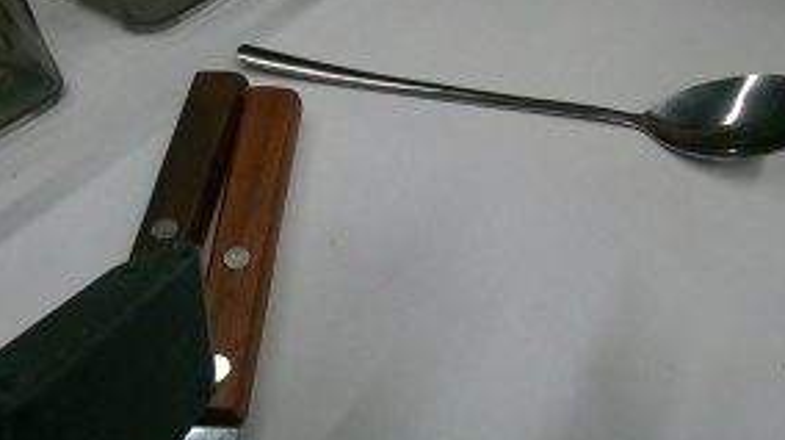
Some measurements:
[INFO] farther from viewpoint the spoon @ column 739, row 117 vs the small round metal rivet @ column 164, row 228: spoon
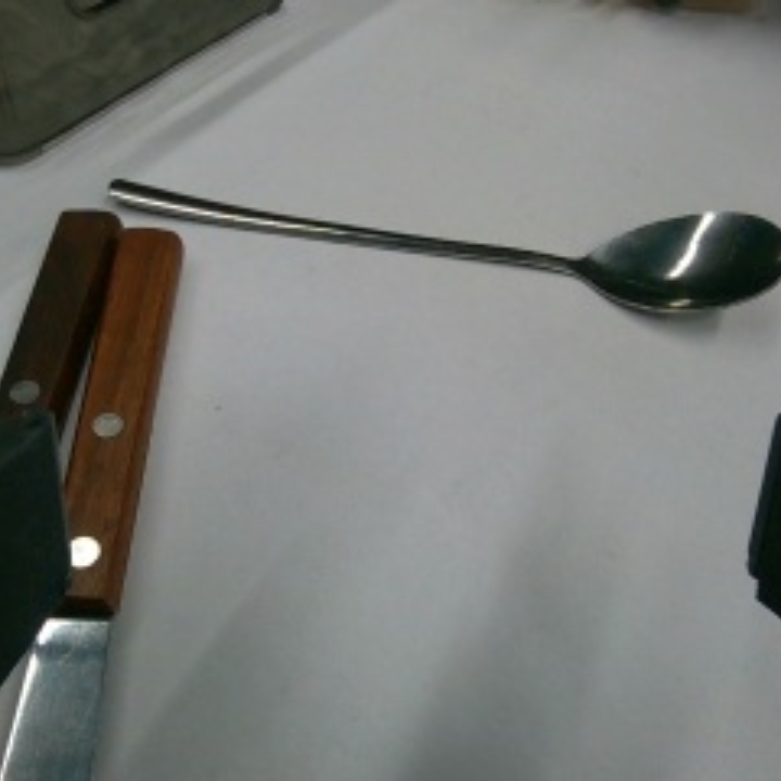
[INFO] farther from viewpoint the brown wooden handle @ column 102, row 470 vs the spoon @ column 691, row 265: spoon
